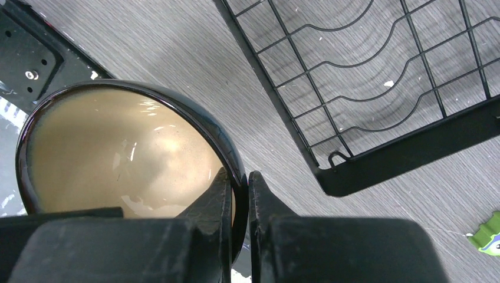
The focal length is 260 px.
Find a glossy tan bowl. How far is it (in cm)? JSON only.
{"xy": [124, 147], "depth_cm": 16.4}
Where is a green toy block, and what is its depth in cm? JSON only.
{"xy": [484, 240], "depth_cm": 29.5}
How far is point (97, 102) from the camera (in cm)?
13.0
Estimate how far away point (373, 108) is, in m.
0.260
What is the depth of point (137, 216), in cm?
17.4
